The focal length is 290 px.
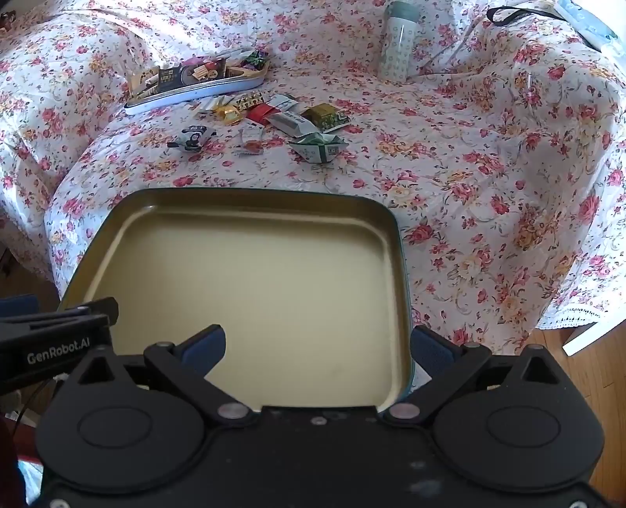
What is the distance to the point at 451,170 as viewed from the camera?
12.91 inches

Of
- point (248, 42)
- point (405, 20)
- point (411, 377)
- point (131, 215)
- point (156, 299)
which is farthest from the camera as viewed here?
point (248, 42)

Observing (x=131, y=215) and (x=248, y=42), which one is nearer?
(x=131, y=215)

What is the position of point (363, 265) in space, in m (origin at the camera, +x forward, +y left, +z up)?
(0.269, -0.040, -0.009)

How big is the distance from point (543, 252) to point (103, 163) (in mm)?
617

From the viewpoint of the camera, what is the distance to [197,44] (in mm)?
529

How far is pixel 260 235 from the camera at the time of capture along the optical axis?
285 millimetres

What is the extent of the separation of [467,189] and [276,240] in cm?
22.0

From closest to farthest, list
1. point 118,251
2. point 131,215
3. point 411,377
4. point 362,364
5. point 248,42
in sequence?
point 411,377, point 362,364, point 118,251, point 131,215, point 248,42

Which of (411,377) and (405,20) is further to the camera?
(405,20)

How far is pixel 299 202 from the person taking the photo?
291mm

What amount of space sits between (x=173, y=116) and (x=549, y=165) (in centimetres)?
57.7

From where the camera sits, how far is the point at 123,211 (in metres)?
0.281

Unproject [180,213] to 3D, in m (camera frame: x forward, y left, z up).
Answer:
(0.298, 0.157, 0.047)

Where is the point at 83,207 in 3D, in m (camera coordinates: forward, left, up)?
(0.297, 0.322, 0.066)

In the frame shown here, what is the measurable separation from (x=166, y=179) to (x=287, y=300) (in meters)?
0.216

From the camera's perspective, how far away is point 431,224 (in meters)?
0.284

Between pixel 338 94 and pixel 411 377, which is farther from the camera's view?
pixel 338 94

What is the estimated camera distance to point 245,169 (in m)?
0.326

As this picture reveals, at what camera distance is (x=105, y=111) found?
45.4 centimetres

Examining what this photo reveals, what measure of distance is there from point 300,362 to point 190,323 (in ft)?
0.328

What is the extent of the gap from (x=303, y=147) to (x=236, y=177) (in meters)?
0.082

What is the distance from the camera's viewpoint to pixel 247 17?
468 mm
